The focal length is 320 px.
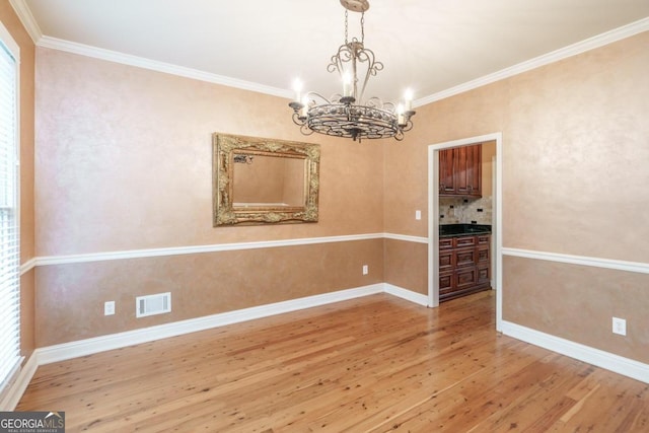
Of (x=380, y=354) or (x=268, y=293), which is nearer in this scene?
(x=380, y=354)

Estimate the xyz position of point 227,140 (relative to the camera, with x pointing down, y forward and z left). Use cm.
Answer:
(-82, 344, 105)

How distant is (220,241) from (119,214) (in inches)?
38.6

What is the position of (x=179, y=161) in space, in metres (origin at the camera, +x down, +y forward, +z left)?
(-0.56, 3.24, 1.47)

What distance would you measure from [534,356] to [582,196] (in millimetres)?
1458

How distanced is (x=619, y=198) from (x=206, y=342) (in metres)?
3.80

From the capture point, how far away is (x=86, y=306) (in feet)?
9.33

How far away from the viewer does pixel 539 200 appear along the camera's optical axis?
3.01 metres

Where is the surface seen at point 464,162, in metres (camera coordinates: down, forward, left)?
(-0.85, 5.06, -2.23)

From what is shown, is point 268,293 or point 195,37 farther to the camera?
point 268,293

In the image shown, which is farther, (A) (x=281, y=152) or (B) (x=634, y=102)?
(A) (x=281, y=152)

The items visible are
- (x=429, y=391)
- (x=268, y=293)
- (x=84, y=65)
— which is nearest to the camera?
(x=429, y=391)

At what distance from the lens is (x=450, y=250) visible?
4395 millimetres

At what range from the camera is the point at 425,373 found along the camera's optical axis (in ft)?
8.29

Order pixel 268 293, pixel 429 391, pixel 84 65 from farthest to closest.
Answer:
pixel 268 293, pixel 84 65, pixel 429 391

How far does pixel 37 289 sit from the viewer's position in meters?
2.63

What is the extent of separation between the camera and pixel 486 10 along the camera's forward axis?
223cm

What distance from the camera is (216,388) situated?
2.34 m

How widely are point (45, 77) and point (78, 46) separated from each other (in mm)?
386

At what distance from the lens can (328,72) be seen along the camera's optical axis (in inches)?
128

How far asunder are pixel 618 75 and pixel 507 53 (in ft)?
2.76

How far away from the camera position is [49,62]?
267 cm

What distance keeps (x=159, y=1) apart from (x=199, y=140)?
1.35 metres
